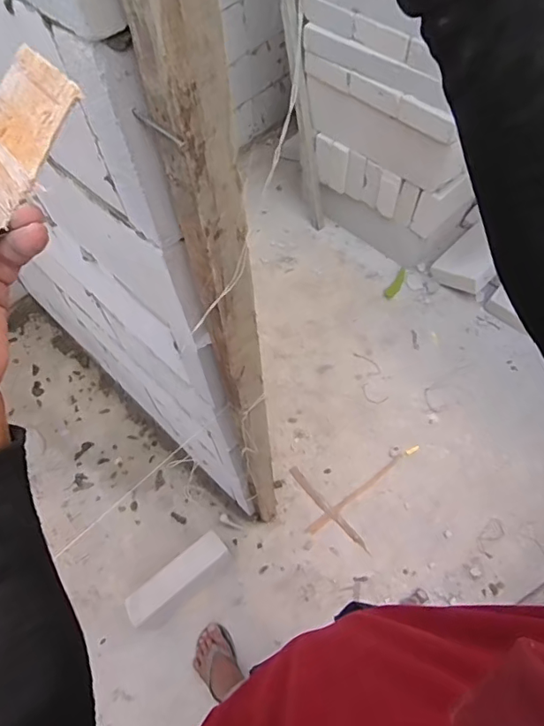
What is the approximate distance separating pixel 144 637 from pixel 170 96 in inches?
55.13

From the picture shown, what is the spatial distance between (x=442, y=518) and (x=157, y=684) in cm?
90.6

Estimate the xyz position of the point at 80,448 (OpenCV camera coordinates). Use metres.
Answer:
(-0.619, 0.276, 1.628)

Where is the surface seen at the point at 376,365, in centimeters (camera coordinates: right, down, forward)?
(36.8, 0.8, 177.2)

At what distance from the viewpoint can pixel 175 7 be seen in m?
0.308

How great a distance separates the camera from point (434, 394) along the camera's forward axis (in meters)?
1.699

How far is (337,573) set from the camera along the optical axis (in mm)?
1444

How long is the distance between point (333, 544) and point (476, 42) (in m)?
1.426

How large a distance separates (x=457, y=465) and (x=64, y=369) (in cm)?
135.5

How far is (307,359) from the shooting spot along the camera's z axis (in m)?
1.782

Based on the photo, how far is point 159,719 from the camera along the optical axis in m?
1.273

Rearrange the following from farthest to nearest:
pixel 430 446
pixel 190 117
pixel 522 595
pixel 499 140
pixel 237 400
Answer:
pixel 430 446 > pixel 522 595 > pixel 237 400 > pixel 190 117 > pixel 499 140

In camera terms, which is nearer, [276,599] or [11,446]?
[11,446]

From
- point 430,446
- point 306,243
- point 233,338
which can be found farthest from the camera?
point 306,243

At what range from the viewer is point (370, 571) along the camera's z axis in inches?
56.63

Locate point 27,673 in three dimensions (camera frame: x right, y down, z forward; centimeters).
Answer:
(-14.6, 18.6, 30.2)

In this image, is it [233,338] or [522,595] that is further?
[522,595]

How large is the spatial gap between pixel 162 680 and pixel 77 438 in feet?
2.474

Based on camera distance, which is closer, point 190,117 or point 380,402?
point 190,117

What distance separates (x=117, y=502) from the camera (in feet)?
5.024

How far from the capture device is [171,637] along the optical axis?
136.9 centimetres

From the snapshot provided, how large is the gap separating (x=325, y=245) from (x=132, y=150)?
1.866 metres

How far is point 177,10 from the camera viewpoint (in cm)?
31.0
